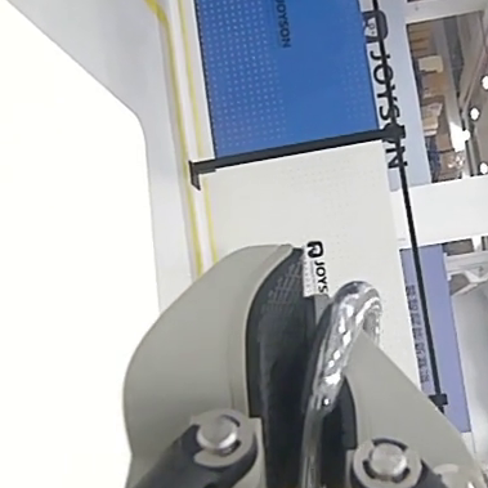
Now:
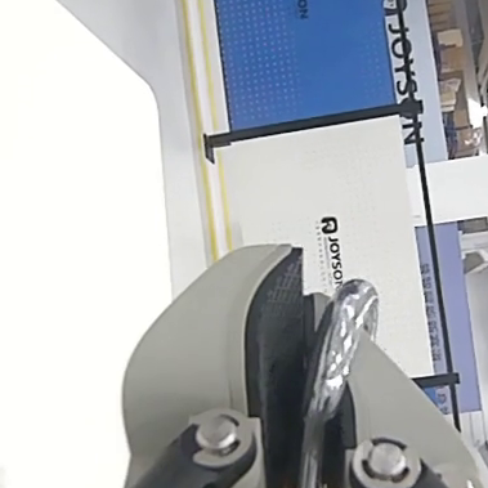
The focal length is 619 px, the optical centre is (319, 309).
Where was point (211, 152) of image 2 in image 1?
[197, 178]
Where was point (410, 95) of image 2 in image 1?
[392, 121]
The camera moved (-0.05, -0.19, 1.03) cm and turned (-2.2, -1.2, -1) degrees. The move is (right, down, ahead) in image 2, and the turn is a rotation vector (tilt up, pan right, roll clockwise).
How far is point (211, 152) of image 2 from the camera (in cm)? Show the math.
In image 1: (197, 178)
Lens distortion: small
With the camera's turn undone = (197, 178) rotated by (2.2, 1.2, 1) degrees = (212, 151)
Disparity in x = 212 − 211 = 1 px, too small to triangulate
Depth by eye ≈ 323.6 cm
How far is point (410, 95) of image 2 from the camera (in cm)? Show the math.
In image 1: (392, 121)
Lens distortion: small
With the camera's turn undone = (392, 121) rotated by (2.2, 1.2, 1) degrees = (410, 96)
Disparity in y = 96 − 95 = 1 px, too small to triangulate
Depth by eye ≈ 315.3 cm
